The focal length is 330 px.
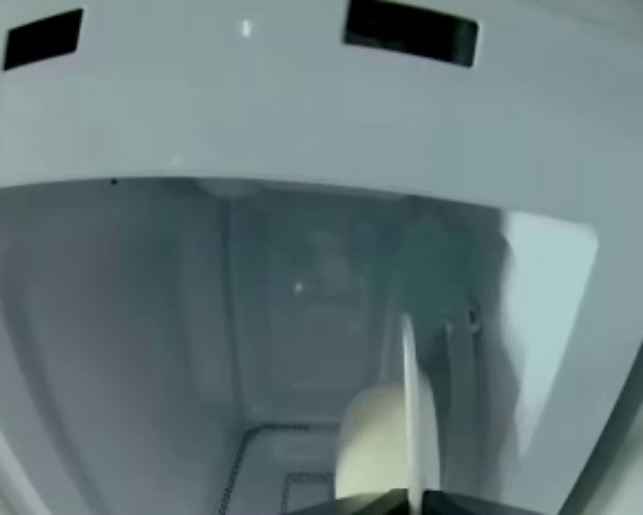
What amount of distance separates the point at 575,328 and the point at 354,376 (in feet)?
1.081

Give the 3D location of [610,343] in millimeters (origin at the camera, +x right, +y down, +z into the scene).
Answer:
(77, 21, 65)

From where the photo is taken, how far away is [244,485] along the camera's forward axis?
30.9 cm

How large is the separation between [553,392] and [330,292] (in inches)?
11.35

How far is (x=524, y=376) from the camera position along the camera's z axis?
0.085m

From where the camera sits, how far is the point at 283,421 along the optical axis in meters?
0.379

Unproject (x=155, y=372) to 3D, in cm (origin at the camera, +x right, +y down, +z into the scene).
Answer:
(-13.4, 8.3, 25.6)

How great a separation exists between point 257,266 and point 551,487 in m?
0.320

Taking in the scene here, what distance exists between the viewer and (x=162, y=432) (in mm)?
250

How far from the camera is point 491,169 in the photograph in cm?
6.3

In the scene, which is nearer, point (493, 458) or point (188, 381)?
point (493, 458)

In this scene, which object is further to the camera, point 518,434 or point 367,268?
point 367,268

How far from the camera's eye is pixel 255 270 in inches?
14.07

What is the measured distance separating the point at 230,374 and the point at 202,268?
0.121m

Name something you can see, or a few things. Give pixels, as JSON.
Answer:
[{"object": "pale rounded mound", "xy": [370, 445]}, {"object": "plate", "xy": [416, 436]}]

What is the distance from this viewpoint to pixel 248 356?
36.9 cm

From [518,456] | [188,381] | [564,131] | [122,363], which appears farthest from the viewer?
[188,381]

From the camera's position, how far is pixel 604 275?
6.3cm
